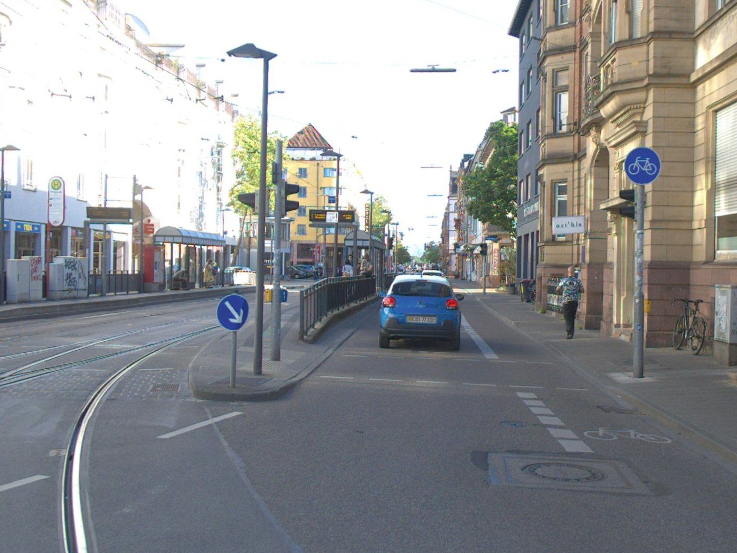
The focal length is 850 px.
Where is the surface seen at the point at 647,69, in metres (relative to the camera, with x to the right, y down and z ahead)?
(6.08, -4.30, 18.19)

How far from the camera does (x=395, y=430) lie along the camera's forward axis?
7245mm

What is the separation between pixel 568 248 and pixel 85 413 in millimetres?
25245

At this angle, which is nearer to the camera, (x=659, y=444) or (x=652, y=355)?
(x=659, y=444)

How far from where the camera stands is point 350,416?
804 cm

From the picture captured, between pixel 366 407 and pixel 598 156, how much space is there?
17371mm

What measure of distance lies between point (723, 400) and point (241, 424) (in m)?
5.45

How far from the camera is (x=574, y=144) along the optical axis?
102 ft

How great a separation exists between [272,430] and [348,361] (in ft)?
21.6

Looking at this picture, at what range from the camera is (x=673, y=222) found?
1784cm

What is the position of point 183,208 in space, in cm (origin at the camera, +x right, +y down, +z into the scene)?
(-1499, -526, 7058)

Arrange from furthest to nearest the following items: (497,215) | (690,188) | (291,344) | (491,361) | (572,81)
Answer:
(497,215) → (572,81) → (690,188) → (291,344) → (491,361)

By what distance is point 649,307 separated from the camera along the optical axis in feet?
59.0

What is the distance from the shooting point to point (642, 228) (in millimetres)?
18471

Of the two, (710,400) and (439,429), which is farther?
(710,400)

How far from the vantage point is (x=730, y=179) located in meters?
16.4

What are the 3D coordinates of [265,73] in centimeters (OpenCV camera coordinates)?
(-144, -273, 1214)

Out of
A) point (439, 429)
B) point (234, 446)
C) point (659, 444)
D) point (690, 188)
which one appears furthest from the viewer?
point (690, 188)

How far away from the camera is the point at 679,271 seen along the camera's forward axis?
17780mm

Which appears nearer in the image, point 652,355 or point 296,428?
point 296,428

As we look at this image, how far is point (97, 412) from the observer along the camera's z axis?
8.16 meters

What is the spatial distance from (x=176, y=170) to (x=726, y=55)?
57891 millimetres

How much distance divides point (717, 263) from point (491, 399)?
887 centimetres
